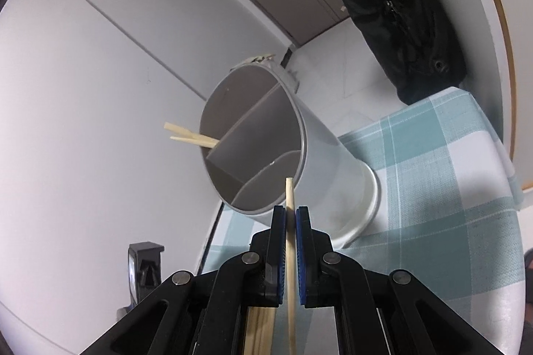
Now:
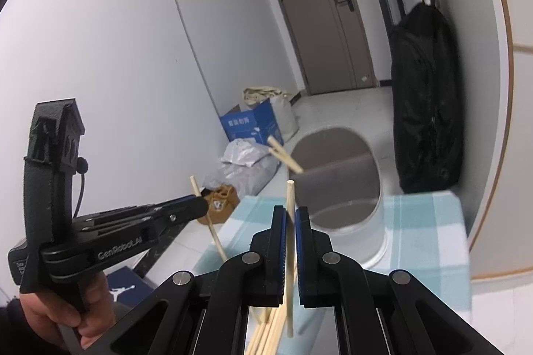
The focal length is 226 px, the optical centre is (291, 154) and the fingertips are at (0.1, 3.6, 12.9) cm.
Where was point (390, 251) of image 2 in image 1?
[386, 198]
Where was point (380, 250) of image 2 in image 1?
[373, 200]
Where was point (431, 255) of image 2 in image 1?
[447, 189]
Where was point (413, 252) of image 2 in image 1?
[419, 191]
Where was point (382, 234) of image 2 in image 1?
[369, 178]
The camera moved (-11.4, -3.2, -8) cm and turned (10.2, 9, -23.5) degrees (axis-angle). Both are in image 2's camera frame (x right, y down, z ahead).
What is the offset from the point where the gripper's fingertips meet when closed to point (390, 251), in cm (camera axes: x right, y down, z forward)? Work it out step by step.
In image 1: (386, 198)
Lens distortion: too large to triangulate
Estimated depth ≈ 28.4 cm
Right of the camera ≈ 14.3 cm
Down from the camera ≈ 14.1 cm
From the fingertips = (right, down, depth) - fingertips = (14.3, 14.1, 28.4) - (0.1, 3.6, 12.9) = (14.2, 10.5, 15.5) cm
Between the fingers? no
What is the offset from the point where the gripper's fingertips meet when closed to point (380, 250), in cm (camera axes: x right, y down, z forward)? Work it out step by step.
In image 1: (373, 200)
Lens distortion: too large to triangulate
Estimated depth ≈ 28.0 cm
Right of the camera ≈ 12.4 cm
Down from the camera ≈ 13.5 cm
From the fingertips = (right, down, depth) - fingertips = (12.4, 13.5, 28.0) - (0.1, 3.6, 12.9) = (12.3, 9.9, 15.1) cm
Between the fingers? no
